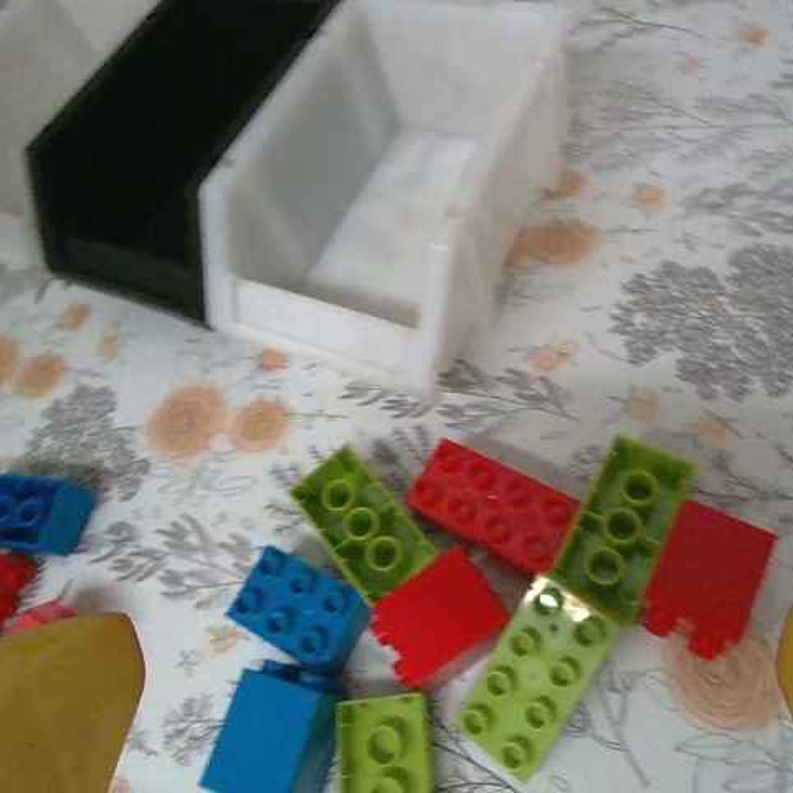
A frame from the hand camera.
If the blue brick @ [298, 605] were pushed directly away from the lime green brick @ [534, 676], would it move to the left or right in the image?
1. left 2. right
1
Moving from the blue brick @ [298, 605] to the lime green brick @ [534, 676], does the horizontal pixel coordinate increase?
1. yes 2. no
1
